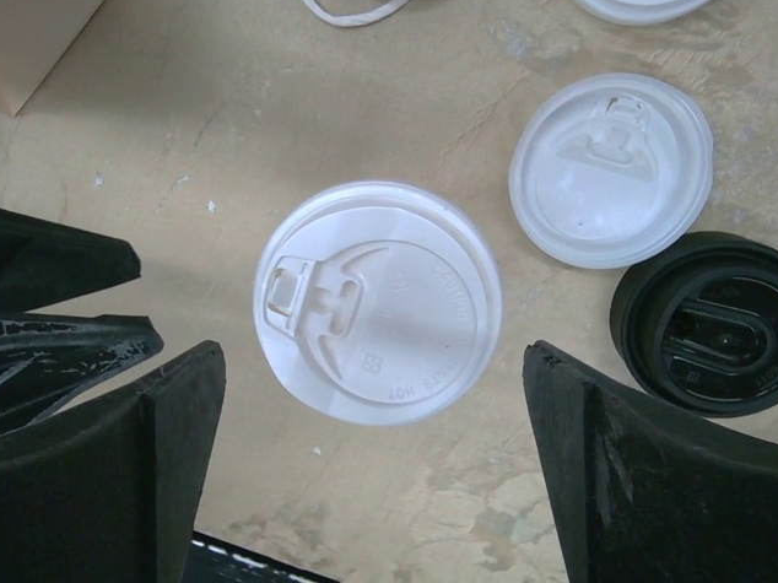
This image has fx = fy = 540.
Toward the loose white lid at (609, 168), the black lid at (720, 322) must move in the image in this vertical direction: up.
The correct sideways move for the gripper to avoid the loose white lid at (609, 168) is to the left.
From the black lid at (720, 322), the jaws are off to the left as seen in the photo.
